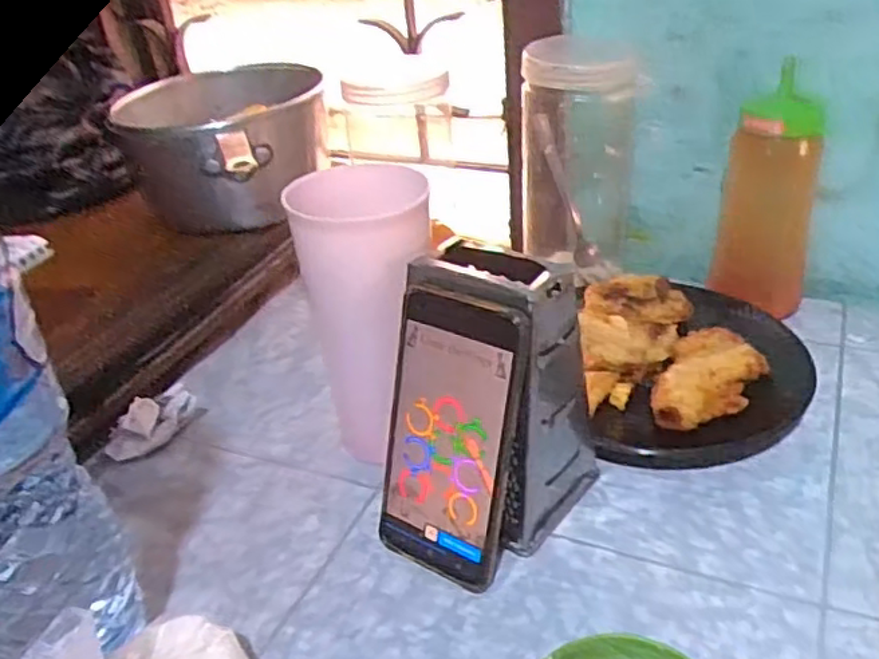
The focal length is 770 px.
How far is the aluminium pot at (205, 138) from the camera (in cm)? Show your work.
Edge pixels: (108, 126), (325, 126)
True span across the view ≈ 19.7 cm
Apparent span = 325 - 108 = 217 px
Depth = focal length × true span / apparent span = 770 × 19.7 / 217 = 69.9 cm
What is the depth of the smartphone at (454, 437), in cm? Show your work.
Edge pixels: (469, 297), (435, 573)
True span across the view ≈ 16.0 cm
Apparent span = √((469 - 435)² + (573 - 297)²) = 278 px
Depth = focal length × true span / apparent span = 770 × 16.0 / 278 = 44.3 cm
